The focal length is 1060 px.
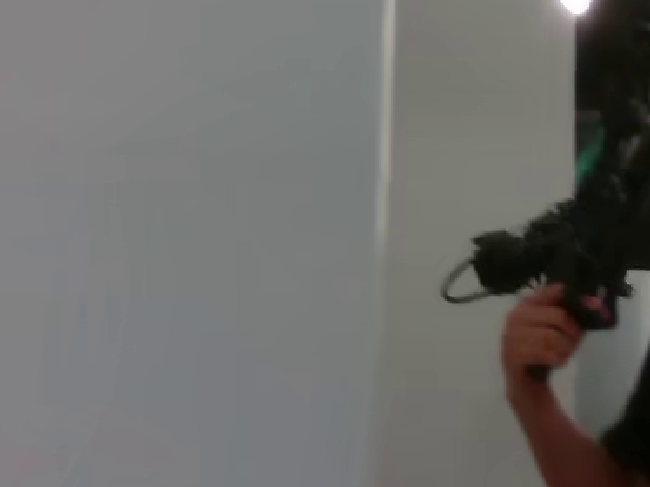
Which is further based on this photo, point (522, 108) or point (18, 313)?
point (522, 108)

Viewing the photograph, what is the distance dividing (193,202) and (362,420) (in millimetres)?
223

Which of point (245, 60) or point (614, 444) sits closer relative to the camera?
point (245, 60)

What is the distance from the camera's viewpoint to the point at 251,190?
866 millimetres

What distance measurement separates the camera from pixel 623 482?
106.5 centimetres

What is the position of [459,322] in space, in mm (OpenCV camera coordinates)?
(206, 122, 1625)

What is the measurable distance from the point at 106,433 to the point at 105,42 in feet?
1.077

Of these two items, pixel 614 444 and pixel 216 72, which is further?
pixel 614 444

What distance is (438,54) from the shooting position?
1752mm

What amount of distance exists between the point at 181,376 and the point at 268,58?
274mm

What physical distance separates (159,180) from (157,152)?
0.024m

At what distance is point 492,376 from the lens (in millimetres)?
1601

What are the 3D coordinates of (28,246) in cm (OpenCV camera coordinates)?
(-24.3, 0.2, 86.3)

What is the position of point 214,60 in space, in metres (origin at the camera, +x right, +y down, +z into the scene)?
(-0.092, -0.154, 0.889)

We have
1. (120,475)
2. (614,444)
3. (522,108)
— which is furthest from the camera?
(522,108)

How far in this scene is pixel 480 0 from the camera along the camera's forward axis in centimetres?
178.1

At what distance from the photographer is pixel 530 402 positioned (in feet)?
3.451

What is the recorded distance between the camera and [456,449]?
157.0 cm

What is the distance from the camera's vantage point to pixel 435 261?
1653 millimetres

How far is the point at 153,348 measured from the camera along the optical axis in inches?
33.08

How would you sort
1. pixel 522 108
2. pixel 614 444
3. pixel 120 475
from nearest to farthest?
pixel 120 475
pixel 614 444
pixel 522 108

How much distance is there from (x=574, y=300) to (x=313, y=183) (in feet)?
1.076

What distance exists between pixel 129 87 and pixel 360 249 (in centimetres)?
23.7
